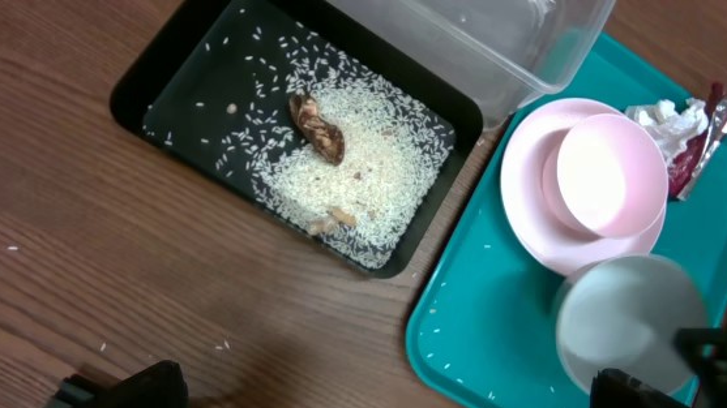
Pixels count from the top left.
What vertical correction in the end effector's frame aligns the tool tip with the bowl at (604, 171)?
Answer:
5.9 centimetres down
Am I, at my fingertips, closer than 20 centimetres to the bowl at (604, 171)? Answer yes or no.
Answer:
no
